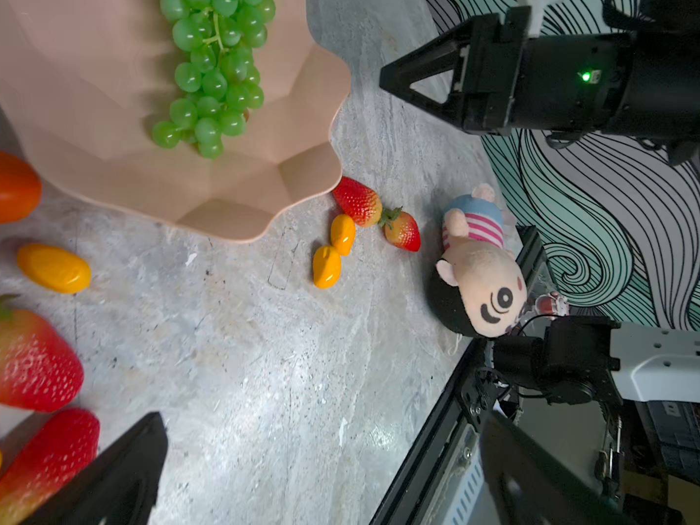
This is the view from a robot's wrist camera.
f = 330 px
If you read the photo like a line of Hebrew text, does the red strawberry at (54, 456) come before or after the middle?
after
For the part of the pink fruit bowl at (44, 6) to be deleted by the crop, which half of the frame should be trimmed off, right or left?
left
